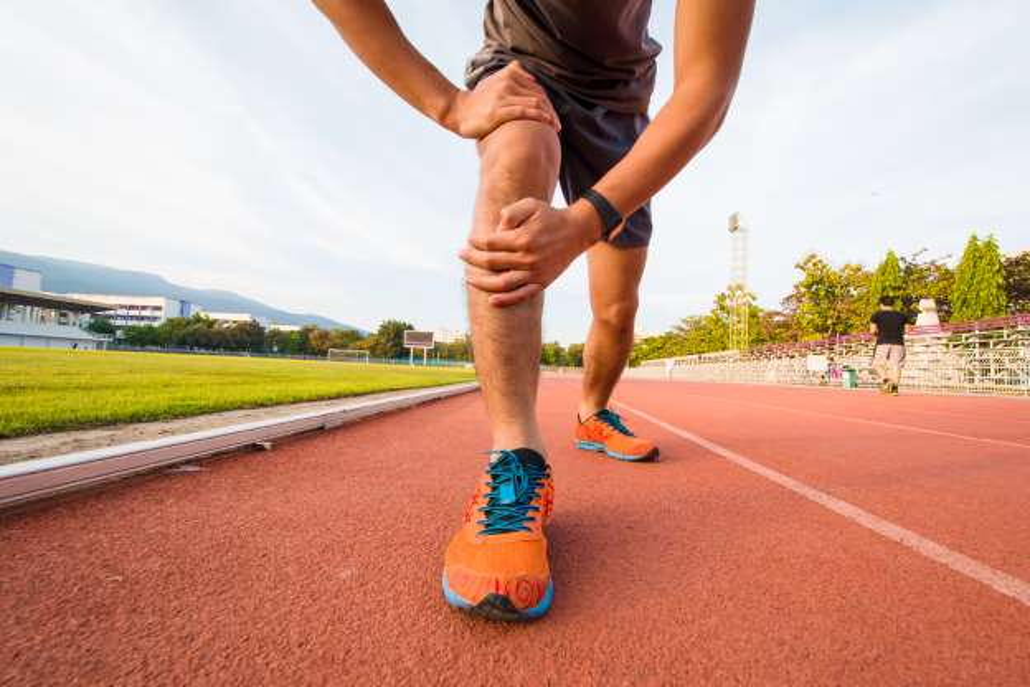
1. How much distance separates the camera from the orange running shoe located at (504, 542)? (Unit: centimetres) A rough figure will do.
55 cm
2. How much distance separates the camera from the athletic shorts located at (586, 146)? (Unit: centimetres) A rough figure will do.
93 cm
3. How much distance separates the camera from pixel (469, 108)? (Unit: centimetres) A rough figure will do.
71 cm
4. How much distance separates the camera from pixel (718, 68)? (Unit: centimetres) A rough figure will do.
58 cm
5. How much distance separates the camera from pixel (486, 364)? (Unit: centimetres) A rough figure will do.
67 cm
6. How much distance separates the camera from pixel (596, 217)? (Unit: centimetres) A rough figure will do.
55 cm
